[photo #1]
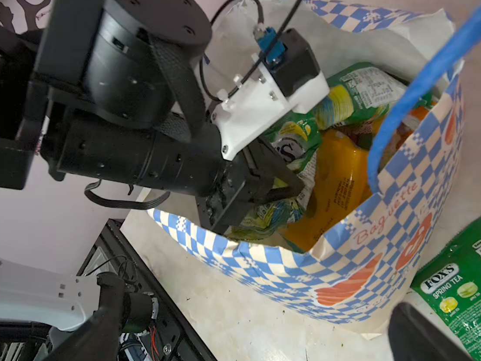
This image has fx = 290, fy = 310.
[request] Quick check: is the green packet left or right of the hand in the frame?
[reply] Right
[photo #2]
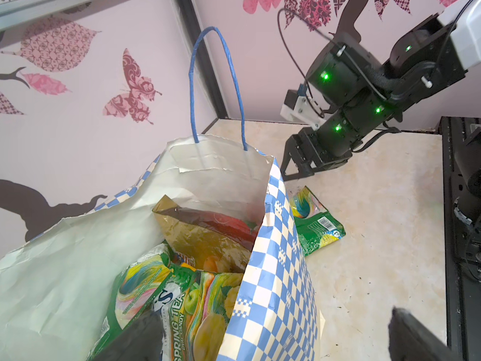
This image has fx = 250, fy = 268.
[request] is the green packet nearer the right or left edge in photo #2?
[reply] Right
